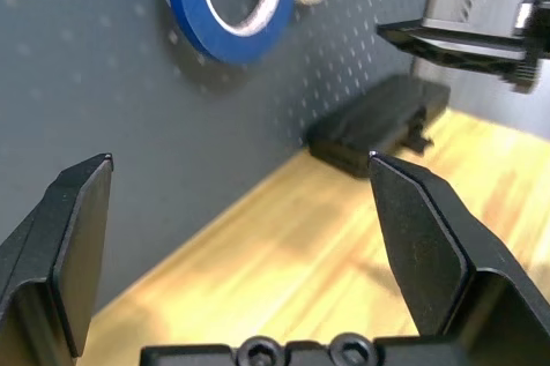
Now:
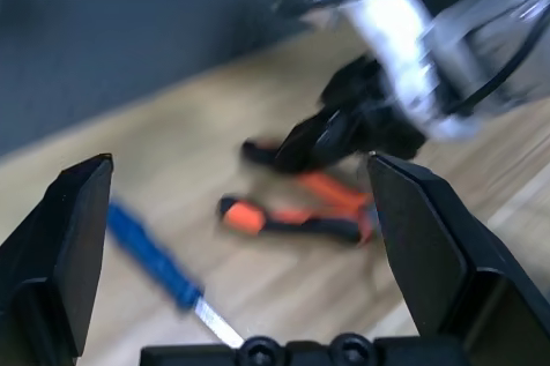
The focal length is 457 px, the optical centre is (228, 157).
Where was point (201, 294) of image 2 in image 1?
out of view
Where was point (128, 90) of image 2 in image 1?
hidden
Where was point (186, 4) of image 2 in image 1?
[118, 223]
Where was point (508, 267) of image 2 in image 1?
on the gripper
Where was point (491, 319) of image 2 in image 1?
on the gripper
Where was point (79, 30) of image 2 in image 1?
hidden
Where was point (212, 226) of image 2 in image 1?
out of view
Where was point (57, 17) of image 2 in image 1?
out of view
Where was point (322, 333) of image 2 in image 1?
out of view
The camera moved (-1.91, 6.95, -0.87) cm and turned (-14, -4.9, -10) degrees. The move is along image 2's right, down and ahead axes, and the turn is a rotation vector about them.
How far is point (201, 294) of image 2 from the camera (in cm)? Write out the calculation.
In image 1: out of view, so can't triangulate
Estimated depth: about 26.1 cm
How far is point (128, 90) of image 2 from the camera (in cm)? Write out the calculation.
In image 1: hidden, so can't triangulate
Estimated depth: about 35.6 cm
